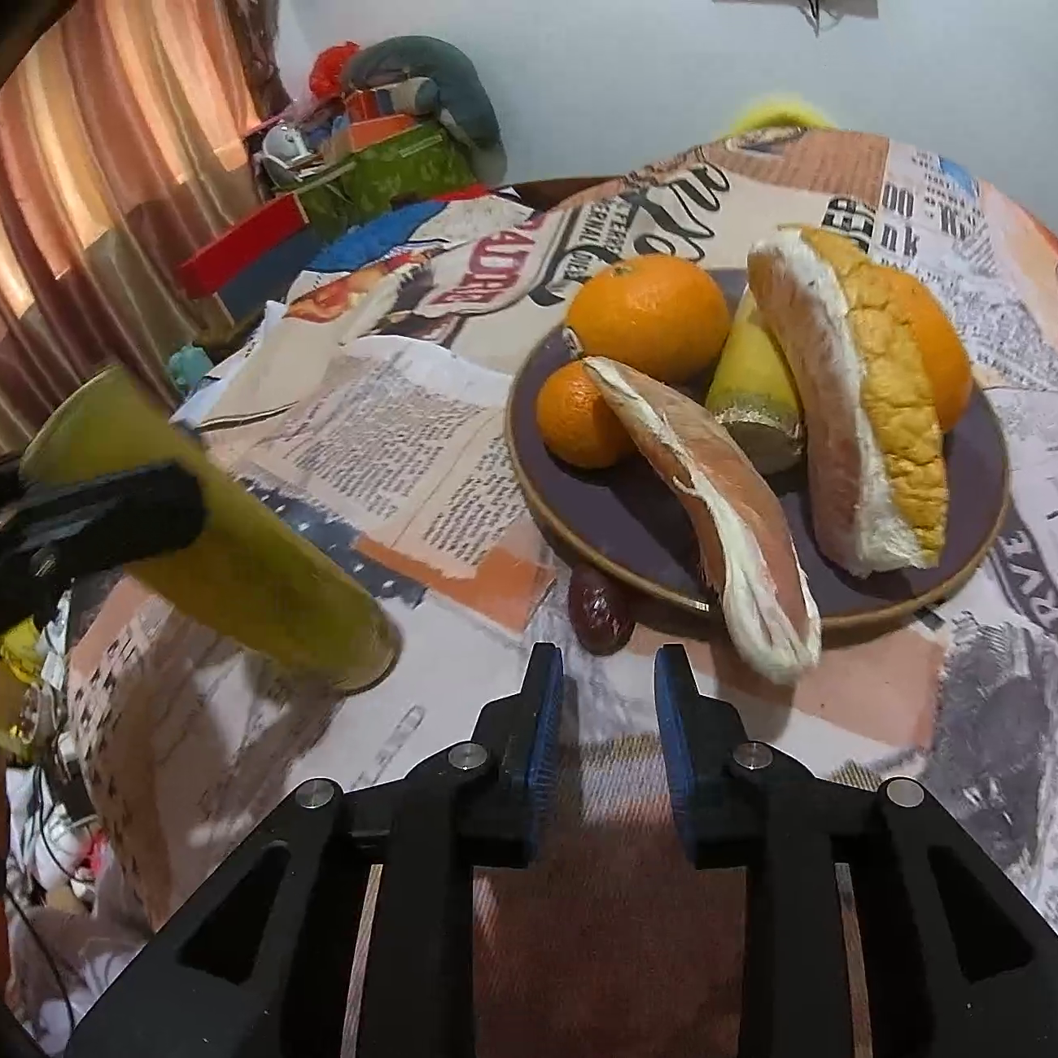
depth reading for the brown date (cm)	14
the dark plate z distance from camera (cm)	15
